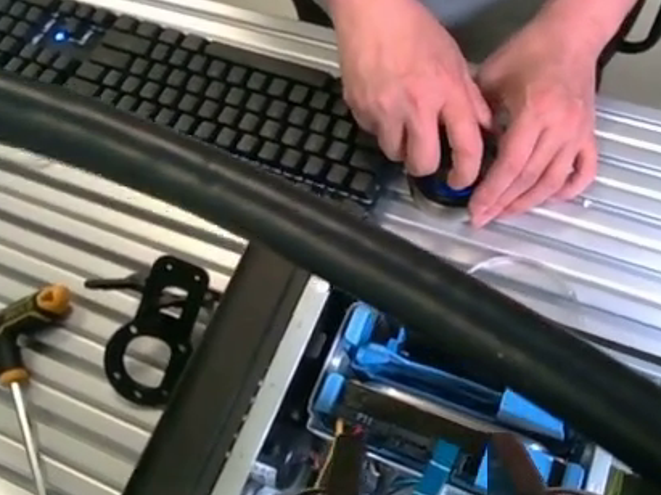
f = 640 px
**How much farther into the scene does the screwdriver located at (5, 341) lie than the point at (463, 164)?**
Approximately 7.2 centimetres.

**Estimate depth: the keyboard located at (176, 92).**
Looks like 52.7 centimetres.

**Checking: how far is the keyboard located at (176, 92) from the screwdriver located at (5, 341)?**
Straight line: 22.9 centimetres.

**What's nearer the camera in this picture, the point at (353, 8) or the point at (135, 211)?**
The point at (353, 8) is closer.

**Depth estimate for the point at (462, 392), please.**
I'd estimate 29.3 centimetres.

